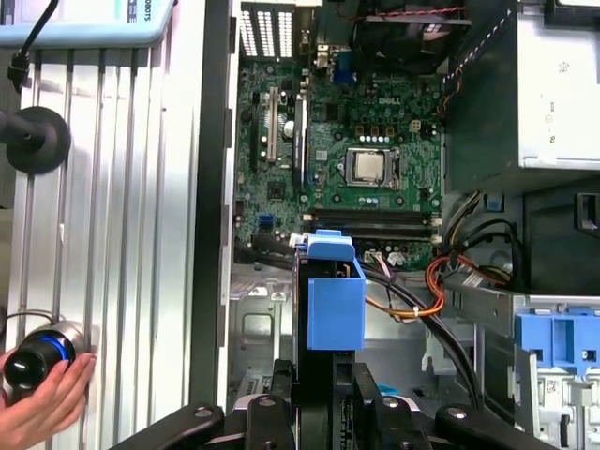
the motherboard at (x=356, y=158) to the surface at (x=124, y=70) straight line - 0.31 metres
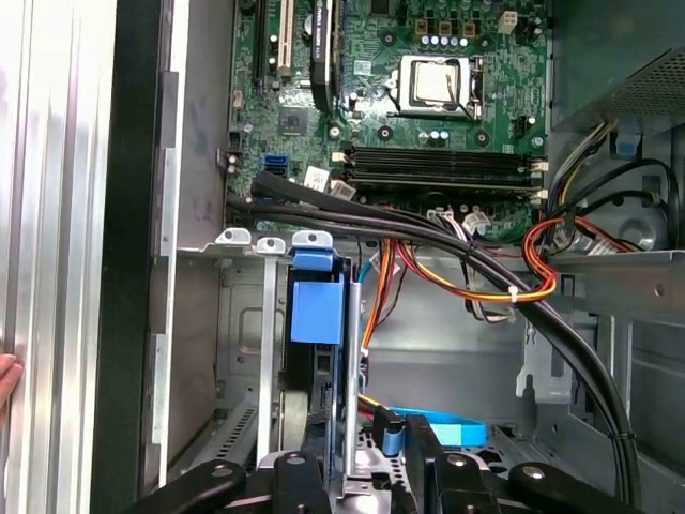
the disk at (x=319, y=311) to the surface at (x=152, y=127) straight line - 0.10 metres
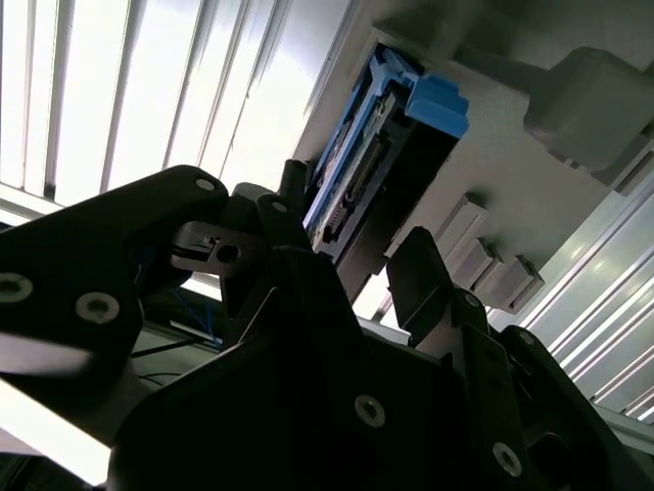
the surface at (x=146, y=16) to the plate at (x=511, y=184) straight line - 0.26 metres
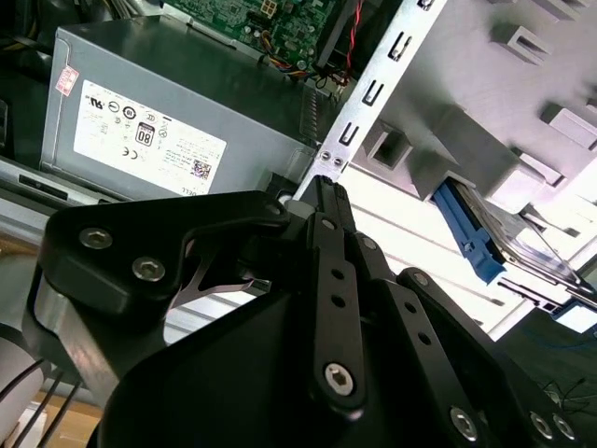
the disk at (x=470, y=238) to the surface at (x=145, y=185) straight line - 0.22 metres
